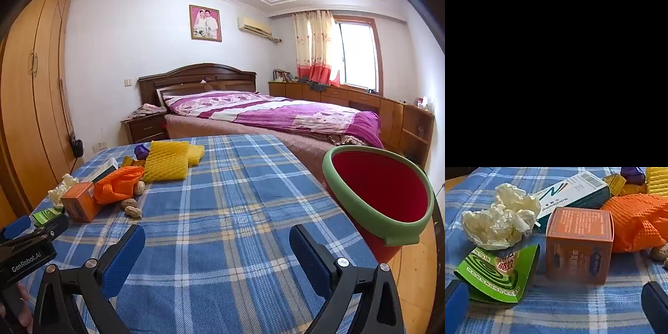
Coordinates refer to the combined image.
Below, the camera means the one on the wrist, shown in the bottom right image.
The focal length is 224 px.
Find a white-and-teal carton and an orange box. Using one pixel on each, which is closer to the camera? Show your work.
White-and-teal carton: at (573, 194), depth ~ 23.7 cm
Orange box: at (579, 249), depth ~ 15.4 cm
Compare the depths: 15.4 < 23.7
Answer: orange box
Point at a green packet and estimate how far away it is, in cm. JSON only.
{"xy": [497, 274], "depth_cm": 17.3}
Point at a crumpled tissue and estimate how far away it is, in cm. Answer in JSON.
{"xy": [501, 220], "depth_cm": 19.7}
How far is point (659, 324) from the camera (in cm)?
8.0
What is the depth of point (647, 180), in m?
0.27
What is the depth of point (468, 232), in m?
0.19
